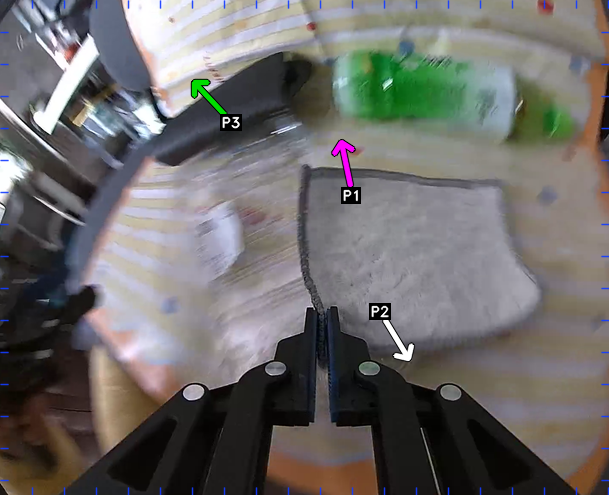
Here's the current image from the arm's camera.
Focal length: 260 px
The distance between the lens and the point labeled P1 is 21.1 cm.
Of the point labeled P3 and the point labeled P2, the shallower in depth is the point labeled P2.
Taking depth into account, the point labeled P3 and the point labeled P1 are 25.4 cm apart.
